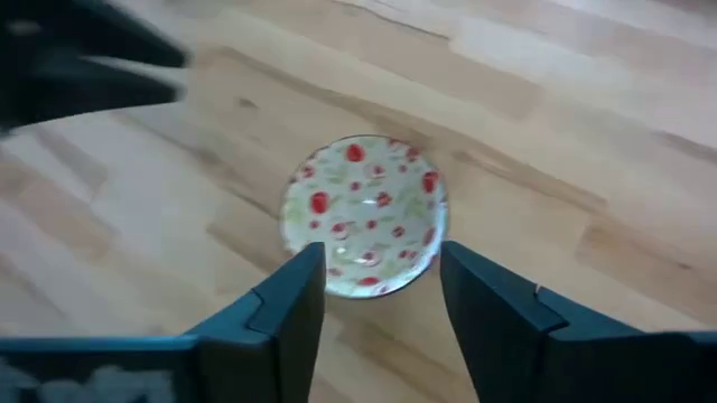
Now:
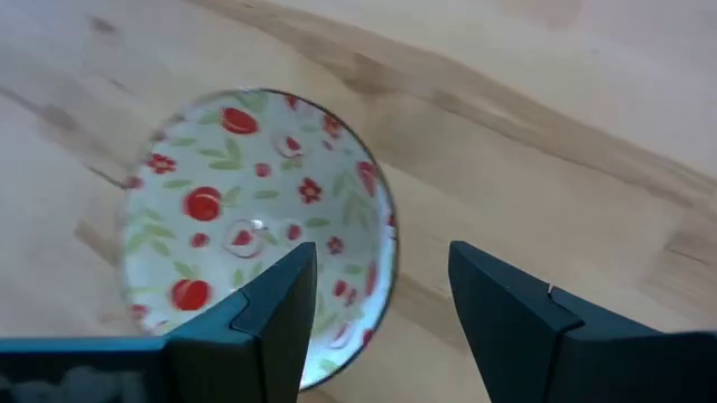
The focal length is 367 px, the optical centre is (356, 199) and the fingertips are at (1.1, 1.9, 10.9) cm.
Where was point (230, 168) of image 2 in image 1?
[337, 183]
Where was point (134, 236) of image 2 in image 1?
[288, 211]
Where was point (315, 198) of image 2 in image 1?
[386, 204]
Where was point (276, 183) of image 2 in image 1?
[362, 194]
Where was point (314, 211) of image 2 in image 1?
[385, 211]
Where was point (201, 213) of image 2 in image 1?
[317, 208]
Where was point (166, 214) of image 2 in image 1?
[302, 204]
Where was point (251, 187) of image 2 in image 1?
[347, 196]
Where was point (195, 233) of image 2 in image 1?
[312, 220]
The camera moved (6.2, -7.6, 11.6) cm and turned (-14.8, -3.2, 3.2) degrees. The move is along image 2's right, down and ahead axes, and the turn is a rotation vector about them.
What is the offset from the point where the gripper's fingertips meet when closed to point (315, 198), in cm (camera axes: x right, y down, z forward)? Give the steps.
In image 1: (386, 204)
Lens distortion: small
With the camera's turn undone = (386, 204) rotated by (14.8, 3.2, -3.2) degrees = (406, 105)
Shift in y = 105 - 198 = -93 px
Pixels from centre = 105 - 199 = -94 px
Depth = (focal length · move down - pixels from centre · move ahead) / shift = (367 · (-7.6) - (-94) · 11.6) / (-93) = (-2789.2 - (-1090.4)) / (-93) = -1698.8 / (-93) = 18.3 cm
Right of the camera = (x - centre x) · depth / focal length = (315 - 356) · 18.3 / 367 = -2.0 cm
Down from the camera = (y - centre y) · depth / focal length = (198 - 199) · 18.3 / 367 = 0.0 cm
From the fingertips = (right, down, depth) - fingertips = (-2.0, 0.0, 18.3) - (1.1, 1.9, 10.9) = (-3.1, -1.9, 7.4) cm
Would the fingertips close on that exact spot? no
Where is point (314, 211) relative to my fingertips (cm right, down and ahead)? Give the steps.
In image 1: (385, 211)
Lens distortion: small
With the camera's turn undone = (385, 211) rotated by (14.8, 3.2, -3.2) degrees = (405, 112)
Shift in y = 112 - 211 = -99 px
Pixels from centre = 112 - 199 = -87 px
Depth = (focal length · move down - pixels from centre · move ahead) / shift = (367 · (-7.6) - (-87) · 11.6) / (-99) = (-2789.2 - (-1009.2)) / (-99) = -1780 / (-99) = 18.0 cm
Right of the camera = (x - centre x) · depth / focal length = (314 - 356) · 18.0 / 367 = -2.1 cm
Down from the camera = (y - centre y) · depth / focal length = (211 - 199) · 18.0 / 367 = 0.6 cm
From the fingertips = (right, down, depth) - fingertips = (-2.1, 0.6, 18.0) - (1.1, 1.9, 10.9) = (-3.2, -1.3, 7.1) cm
Would the fingertips close on that exact spot? no
